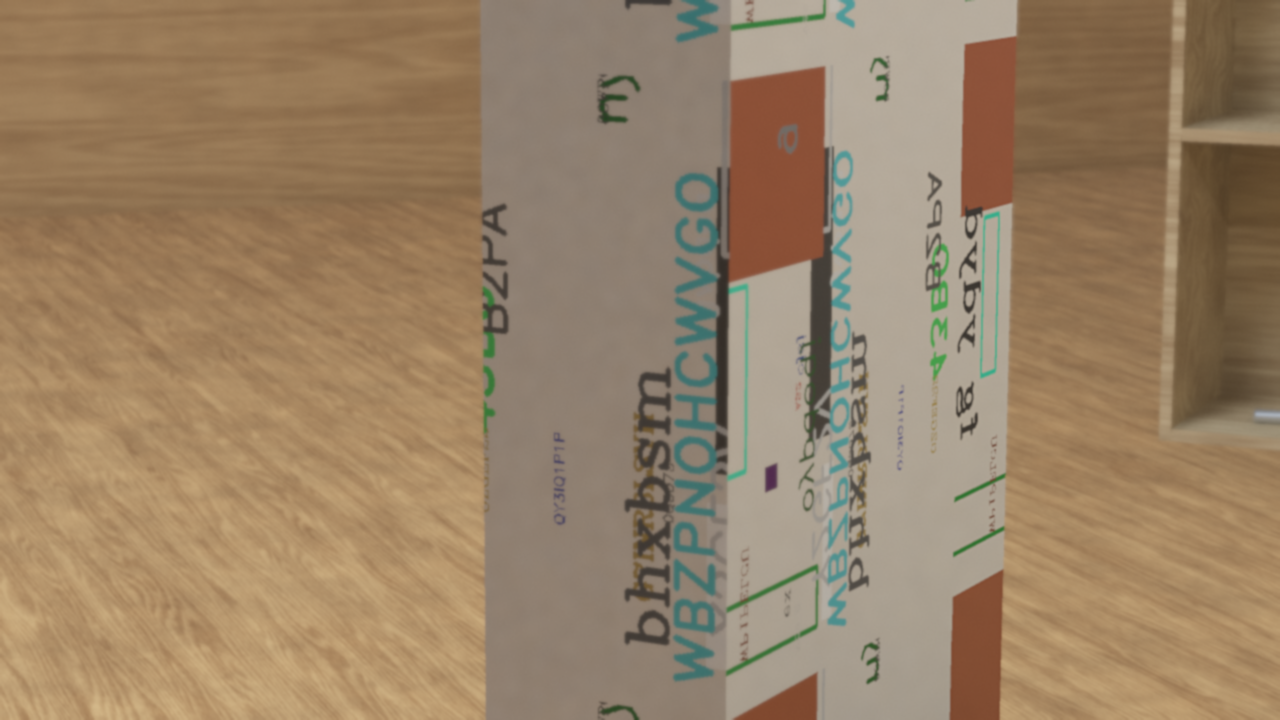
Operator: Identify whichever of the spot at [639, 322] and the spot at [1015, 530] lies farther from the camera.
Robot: spot at [1015, 530]
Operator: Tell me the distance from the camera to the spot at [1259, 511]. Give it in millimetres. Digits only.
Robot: 2130
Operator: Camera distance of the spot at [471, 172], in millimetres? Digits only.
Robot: 3899
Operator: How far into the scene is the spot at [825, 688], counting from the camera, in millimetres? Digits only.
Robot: 435
